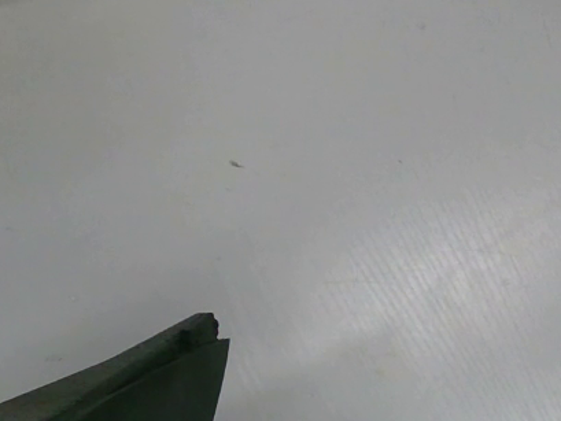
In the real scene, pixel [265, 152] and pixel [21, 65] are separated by 13.3 centimeters, point to point.
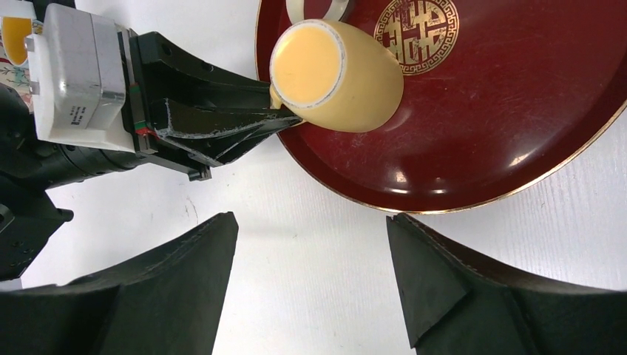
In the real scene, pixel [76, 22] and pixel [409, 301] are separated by 18.2 centimeters, point to point.
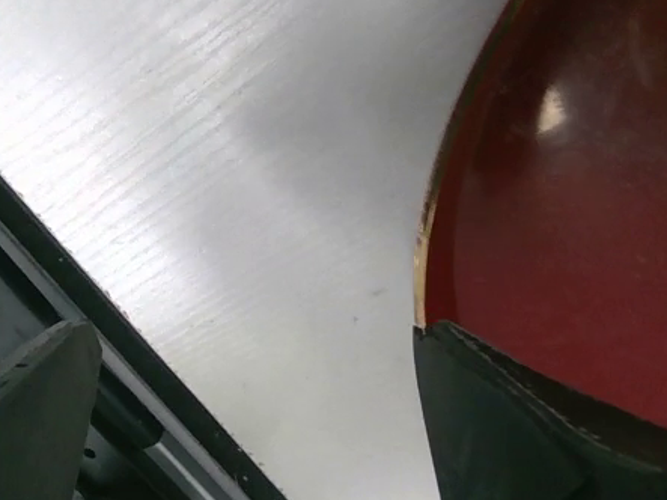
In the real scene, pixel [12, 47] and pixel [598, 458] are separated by 19.4 centimeters, point to point.
